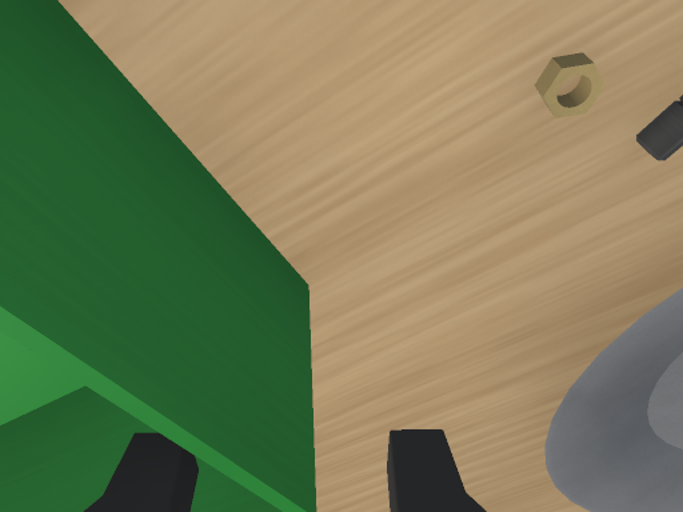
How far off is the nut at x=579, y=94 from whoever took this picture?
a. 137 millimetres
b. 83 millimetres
a
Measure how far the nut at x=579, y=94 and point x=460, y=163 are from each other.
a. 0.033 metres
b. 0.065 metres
a
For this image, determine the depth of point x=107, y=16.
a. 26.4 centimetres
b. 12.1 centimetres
b
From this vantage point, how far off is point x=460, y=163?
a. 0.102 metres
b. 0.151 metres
b
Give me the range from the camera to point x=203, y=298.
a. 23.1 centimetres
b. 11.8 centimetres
b
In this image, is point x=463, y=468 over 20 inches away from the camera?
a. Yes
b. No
b
